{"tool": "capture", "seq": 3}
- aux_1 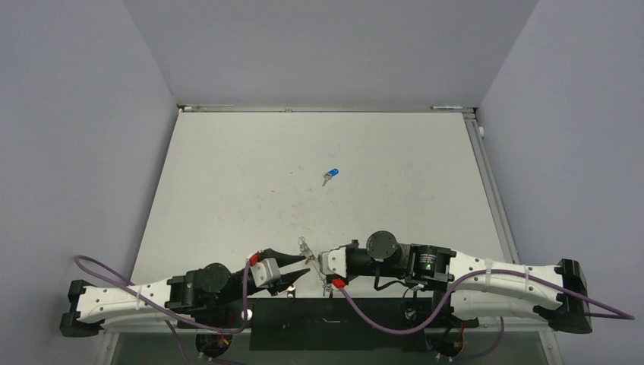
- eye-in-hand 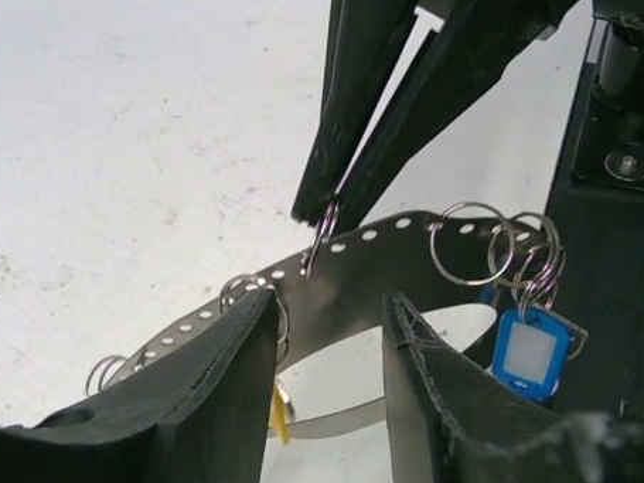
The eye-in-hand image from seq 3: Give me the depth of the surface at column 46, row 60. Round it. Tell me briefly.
Estimated at 62 cm.
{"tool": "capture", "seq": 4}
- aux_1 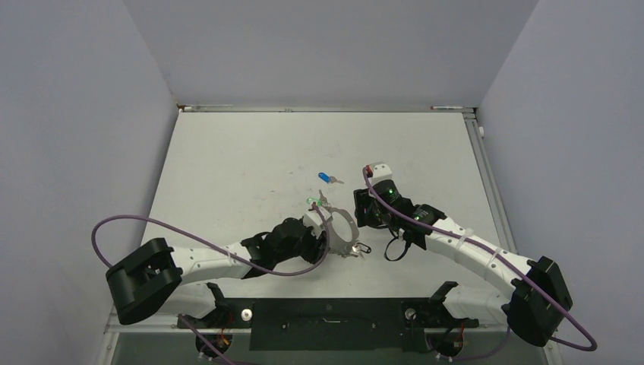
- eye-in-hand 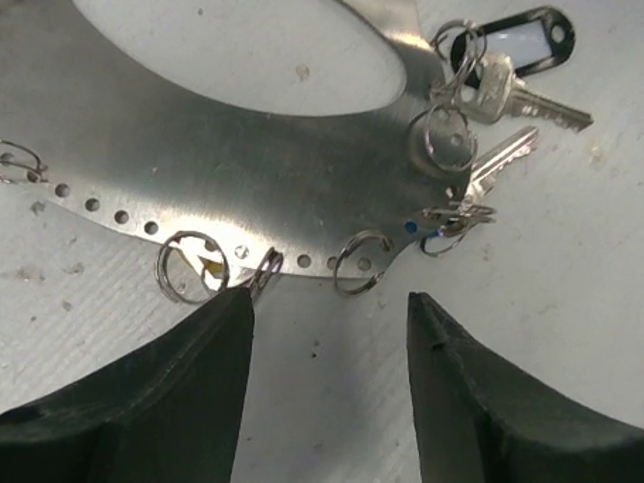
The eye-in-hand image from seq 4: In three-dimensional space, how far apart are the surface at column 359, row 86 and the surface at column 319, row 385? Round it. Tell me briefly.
Best guess: 10 cm.
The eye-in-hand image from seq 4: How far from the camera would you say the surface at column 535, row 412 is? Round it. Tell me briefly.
Around 8 cm.
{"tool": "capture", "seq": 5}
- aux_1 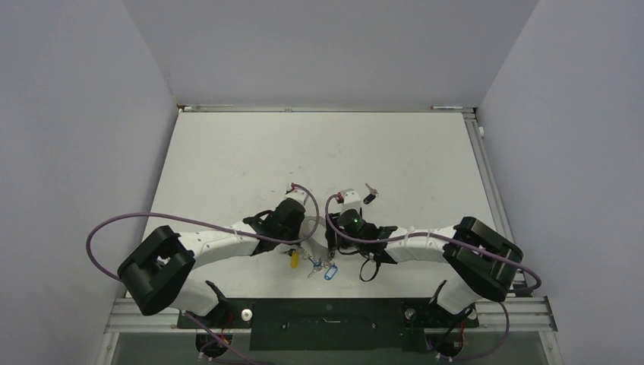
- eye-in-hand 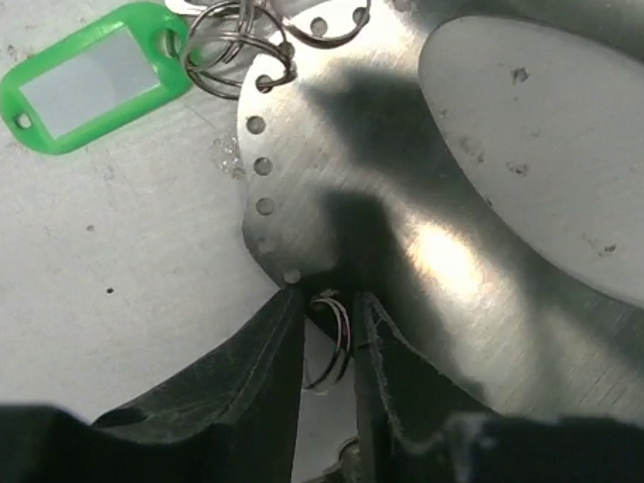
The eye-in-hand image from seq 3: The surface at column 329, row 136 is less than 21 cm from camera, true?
Yes.
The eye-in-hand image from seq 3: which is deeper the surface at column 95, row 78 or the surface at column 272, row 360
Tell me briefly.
The surface at column 95, row 78, I'd say.
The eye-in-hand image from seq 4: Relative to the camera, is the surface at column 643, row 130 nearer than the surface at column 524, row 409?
No.
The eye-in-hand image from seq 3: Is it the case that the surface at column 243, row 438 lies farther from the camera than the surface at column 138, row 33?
No.
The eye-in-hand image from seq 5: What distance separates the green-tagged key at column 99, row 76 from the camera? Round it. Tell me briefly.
Maybe 14 cm.
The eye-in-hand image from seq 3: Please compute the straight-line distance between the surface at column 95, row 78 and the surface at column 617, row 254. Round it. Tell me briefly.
Roughly 48 cm.
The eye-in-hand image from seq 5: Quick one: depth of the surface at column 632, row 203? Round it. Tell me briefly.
Roughly 15 cm.
